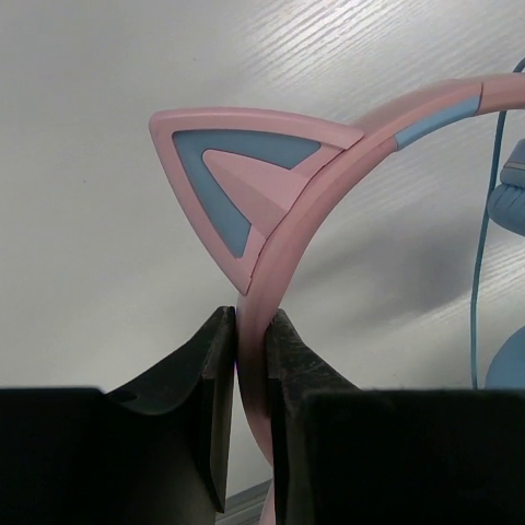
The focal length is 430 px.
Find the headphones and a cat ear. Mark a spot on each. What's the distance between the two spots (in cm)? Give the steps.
Headphones: pixel (258, 177), depth ≈ 10.9 cm
Cat ear: pixel (238, 166), depth ≈ 10.8 cm
Difference in the image plane ≈ 0.6 cm
Depth difference = 10.9 − 10.8 = 0.1 cm
Distance = √(difference in the image plane² + depth difference²) = √(0.6² + 0.1²) = 0.6 cm
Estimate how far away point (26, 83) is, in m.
0.29
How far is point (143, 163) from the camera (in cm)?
28.9
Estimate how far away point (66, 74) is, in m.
0.28
